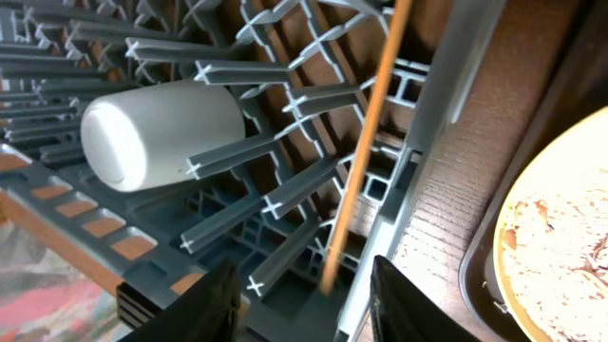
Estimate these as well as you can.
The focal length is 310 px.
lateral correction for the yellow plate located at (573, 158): Right
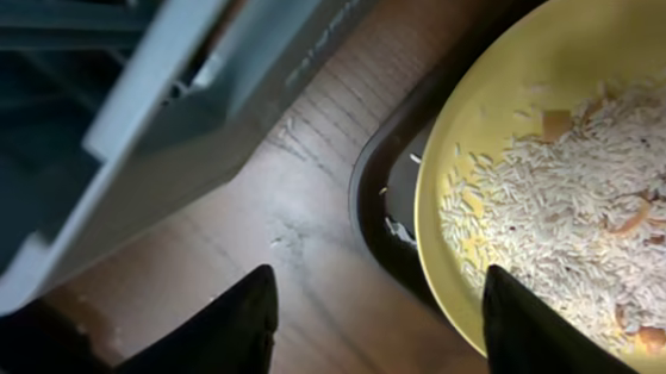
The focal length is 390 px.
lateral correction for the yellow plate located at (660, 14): Right
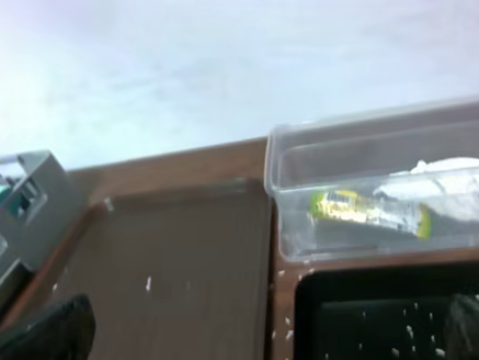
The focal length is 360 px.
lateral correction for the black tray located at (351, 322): Right
